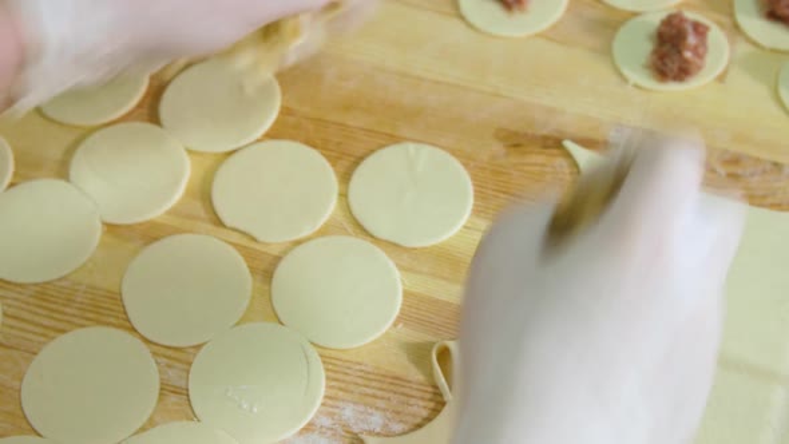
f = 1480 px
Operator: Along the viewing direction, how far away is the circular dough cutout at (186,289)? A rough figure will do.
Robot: It's roughly 29 inches from the lens.
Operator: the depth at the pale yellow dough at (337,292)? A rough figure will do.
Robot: 29 inches, roughly.
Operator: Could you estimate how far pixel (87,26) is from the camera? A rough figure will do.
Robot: Estimated at 24 inches.
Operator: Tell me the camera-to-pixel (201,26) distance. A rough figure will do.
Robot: Estimated at 25 inches.
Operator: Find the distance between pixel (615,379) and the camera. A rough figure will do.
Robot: The camera is 22 inches from pixel (615,379).
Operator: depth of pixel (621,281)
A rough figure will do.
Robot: Close to 22 inches.
